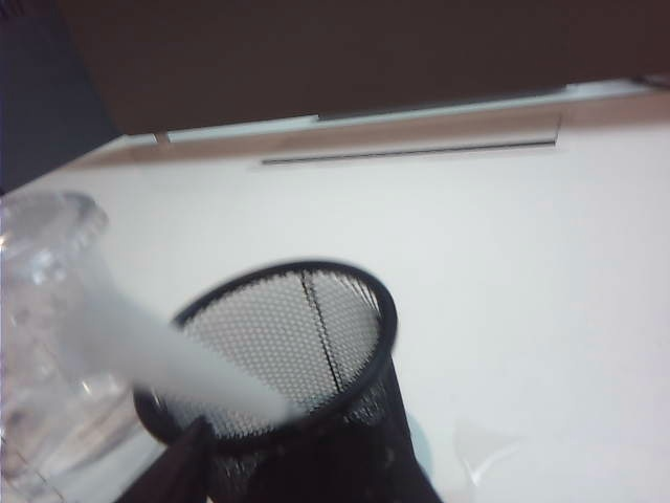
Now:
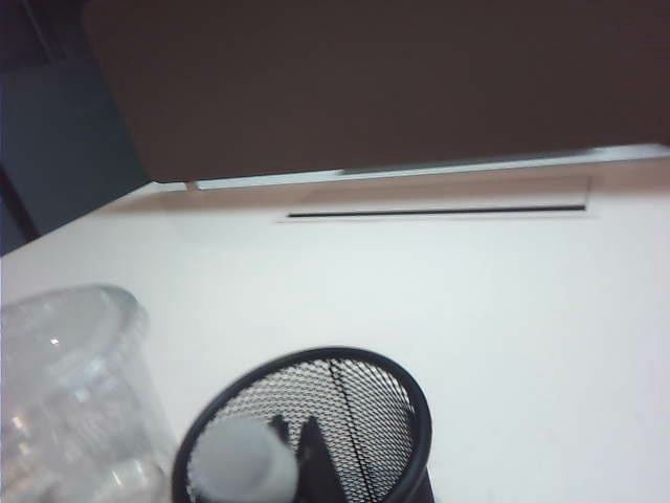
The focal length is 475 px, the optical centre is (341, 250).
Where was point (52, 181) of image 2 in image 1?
[20, 145]
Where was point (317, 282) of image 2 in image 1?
[291, 222]
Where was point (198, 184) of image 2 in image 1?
[169, 137]
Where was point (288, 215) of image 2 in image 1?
[262, 162]
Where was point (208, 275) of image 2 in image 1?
[182, 220]
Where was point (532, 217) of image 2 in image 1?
[503, 153]
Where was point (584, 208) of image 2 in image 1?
[555, 142]
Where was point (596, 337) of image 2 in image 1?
[559, 257]
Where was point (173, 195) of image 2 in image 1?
[144, 148]
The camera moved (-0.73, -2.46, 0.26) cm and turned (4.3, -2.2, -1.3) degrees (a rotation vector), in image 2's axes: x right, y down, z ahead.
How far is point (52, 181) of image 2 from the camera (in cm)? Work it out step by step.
Match in image 1: (20, 145)
Lens distortion: small
Corrected for the turn = (20, 145) rotated by (-4.3, 2.2, 1.3) degrees = (52, 177)
Parallax in y = 177 - 181 = -4 px, too small to triangulate
Depth by eye ≈ 281.4 cm
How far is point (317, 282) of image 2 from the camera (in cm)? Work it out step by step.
Match in image 1: (291, 222)
Lens distortion: small
Corrected for the turn = (291, 222) rotated by (-4.3, 2.2, 1.3) degrees = (310, 257)
Parallax in y = 257 - 282 = -25 px
Pixels from centre = 257 - 250 = 7 px
Depth = (focal length × move down - pixels from centre × move ahead) / parallax = (475 × (-2.46) - 7 × 0.26) / (-25) = (-1168.5 - 1.82) / (-25) = -1170.32 / (-25) = 46.8 cm
